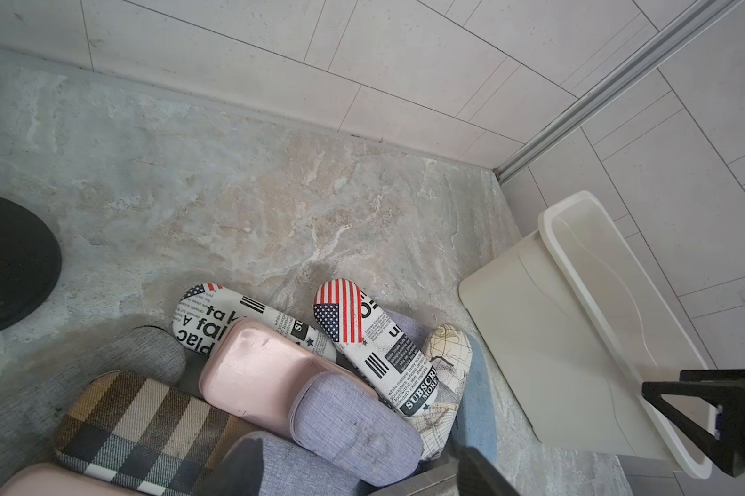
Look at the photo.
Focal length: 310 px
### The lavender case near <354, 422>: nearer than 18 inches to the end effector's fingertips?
Yes

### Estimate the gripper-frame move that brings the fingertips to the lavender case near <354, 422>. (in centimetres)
Left: 0.8 centimetres; down: 13.9 centimetres; forward: 12.0 centimetres

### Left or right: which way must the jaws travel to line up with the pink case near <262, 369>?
Left

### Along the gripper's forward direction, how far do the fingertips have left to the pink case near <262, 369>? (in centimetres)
13.9 centimetres

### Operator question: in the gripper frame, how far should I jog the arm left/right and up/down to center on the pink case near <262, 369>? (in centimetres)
Left: 8.5 centimetres; down: 10.2 centimetres

